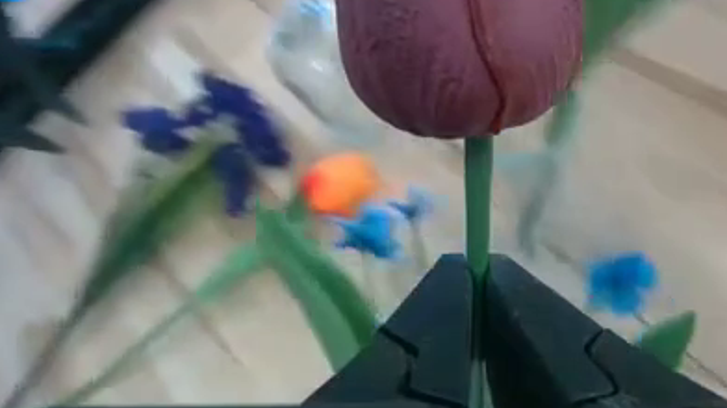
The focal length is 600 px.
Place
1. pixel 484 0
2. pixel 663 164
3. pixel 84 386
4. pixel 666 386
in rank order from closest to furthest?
pixel 666 386
pixel 484 0
pixel 663 164
pixel 84 386

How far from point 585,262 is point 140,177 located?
324 mm

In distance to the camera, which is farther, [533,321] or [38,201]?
[38,201]

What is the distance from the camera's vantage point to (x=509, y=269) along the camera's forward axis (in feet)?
0.312

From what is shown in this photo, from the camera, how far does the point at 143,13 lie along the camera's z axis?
58.0 cm

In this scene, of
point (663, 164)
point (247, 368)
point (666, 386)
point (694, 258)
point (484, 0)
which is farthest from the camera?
point (247, 368)

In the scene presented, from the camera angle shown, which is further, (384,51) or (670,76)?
(670,76)

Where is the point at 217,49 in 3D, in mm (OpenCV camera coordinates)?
(-120, -130, 516)

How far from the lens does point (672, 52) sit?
34.1 centimetres

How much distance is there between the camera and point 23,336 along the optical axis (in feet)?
1.555

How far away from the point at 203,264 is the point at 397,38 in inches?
14.48

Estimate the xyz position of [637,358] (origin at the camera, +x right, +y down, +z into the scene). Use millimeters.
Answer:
(31, 17, 65)

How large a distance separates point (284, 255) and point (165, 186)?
0.342 feet

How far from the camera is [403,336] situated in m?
0.074

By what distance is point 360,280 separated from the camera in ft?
1.221

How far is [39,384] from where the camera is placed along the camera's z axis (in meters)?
0.448

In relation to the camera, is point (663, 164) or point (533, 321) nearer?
point (533, 321)

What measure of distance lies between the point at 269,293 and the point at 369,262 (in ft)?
0.230

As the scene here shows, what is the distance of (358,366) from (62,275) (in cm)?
47.4

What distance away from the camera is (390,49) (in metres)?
0.087

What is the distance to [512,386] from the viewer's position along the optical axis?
0.080 meters

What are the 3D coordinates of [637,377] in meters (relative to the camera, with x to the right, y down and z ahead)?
(0.028, 0.018, 0.061)

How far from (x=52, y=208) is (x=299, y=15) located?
0.968ft
